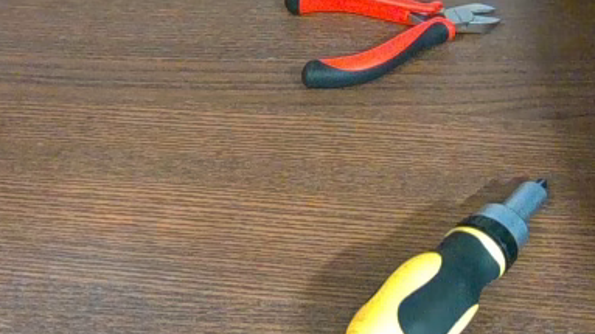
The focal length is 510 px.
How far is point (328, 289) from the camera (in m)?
0.200
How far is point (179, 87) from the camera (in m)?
0.253
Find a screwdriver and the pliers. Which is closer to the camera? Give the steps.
Screwdriver: pixel (420, 309), depth ~ 16.3 cm
Pliers: pixel (434, 20), depth ~ 25.2 cm
Compare the depths: 16.3 < 25.2
Closer to the camera: screwdriver
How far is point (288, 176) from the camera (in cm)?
22.6
